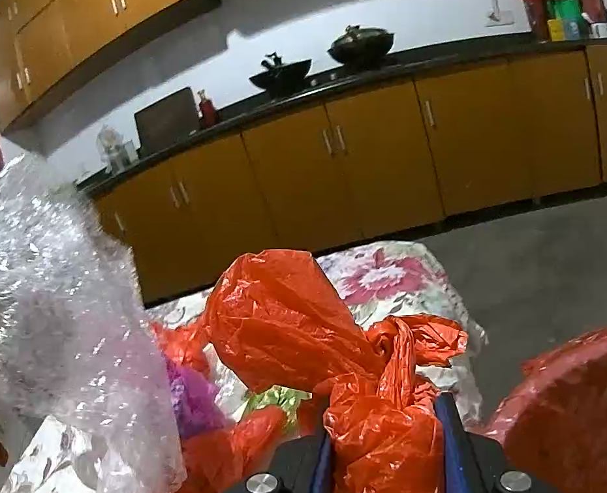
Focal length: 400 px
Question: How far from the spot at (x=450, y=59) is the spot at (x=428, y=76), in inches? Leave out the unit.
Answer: 5

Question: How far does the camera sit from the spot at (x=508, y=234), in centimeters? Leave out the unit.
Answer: 155

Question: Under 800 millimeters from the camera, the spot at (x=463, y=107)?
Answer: no

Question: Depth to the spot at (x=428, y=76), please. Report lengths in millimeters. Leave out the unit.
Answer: 1505

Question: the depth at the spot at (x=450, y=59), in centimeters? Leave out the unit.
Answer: 146

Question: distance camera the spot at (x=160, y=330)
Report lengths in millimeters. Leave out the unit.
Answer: 429

